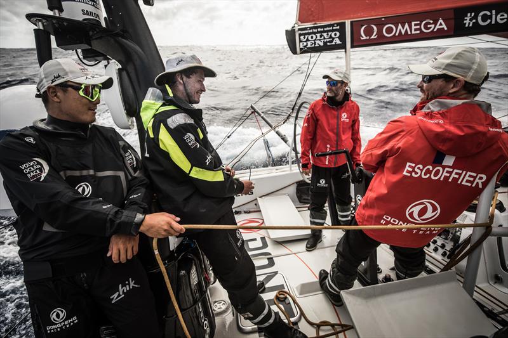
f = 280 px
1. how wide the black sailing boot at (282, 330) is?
11.7 cm
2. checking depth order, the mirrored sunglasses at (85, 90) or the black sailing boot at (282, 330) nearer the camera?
The mirrored sunglasses
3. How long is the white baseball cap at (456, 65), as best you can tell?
28.7 cm
